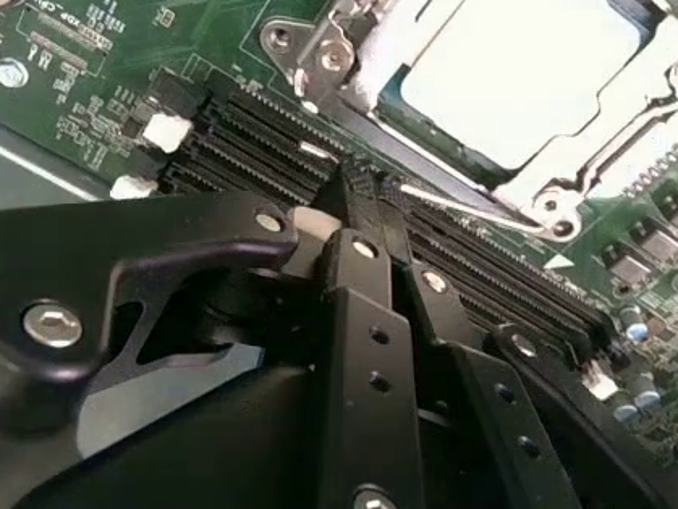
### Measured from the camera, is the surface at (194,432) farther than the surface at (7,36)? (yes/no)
No

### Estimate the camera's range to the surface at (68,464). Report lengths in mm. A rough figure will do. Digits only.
67

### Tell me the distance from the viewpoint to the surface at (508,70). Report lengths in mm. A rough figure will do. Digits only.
147

